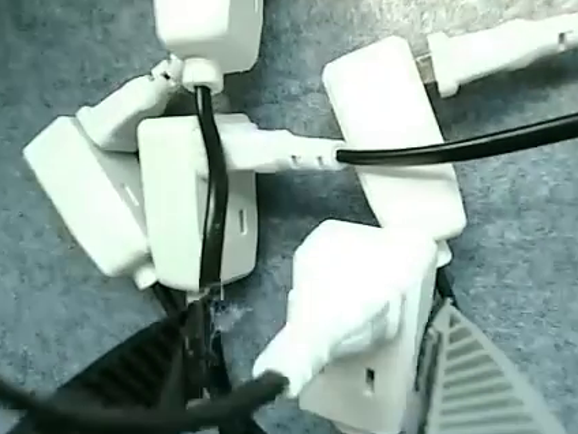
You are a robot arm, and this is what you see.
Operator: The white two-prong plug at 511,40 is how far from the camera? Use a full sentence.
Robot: Along the camera's viewing axis, the white two-prong plug at 511,40 is 0.148 metres out.
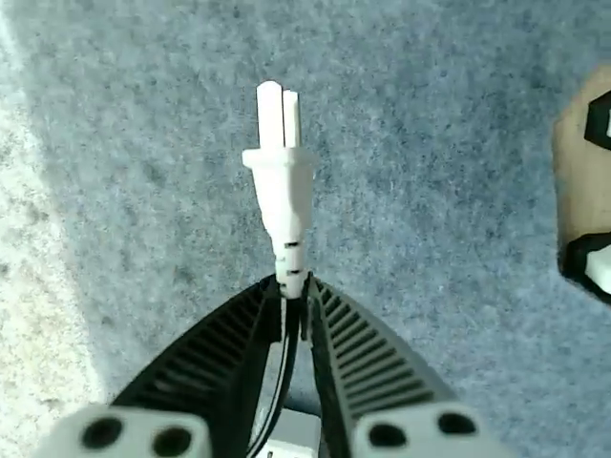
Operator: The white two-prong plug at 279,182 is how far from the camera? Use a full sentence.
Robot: Along the camera's viewing axis, the white two-prong plug at 279,182 is 0.112 metres out.
